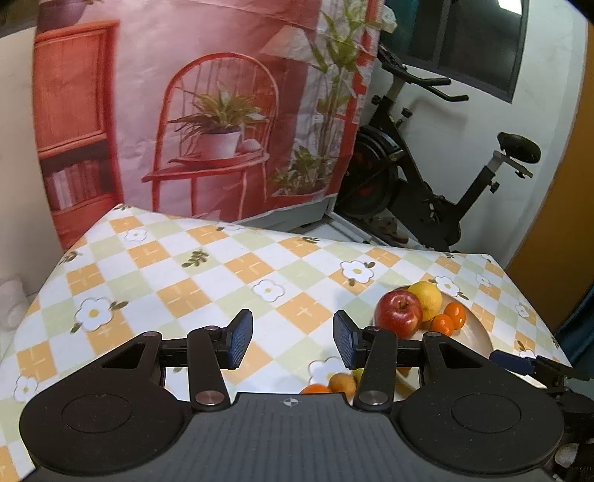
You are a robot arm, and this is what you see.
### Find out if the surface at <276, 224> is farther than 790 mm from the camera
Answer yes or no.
yes

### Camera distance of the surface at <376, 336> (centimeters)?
I'd say 9.7 cm.

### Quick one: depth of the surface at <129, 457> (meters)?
0.035 m from the camera.

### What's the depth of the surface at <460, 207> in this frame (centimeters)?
It's roughly 104.0 cm from the lens.

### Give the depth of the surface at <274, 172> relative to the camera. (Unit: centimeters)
Its depth is about 100.8 cm.

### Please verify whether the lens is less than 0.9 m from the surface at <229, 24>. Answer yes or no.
yes

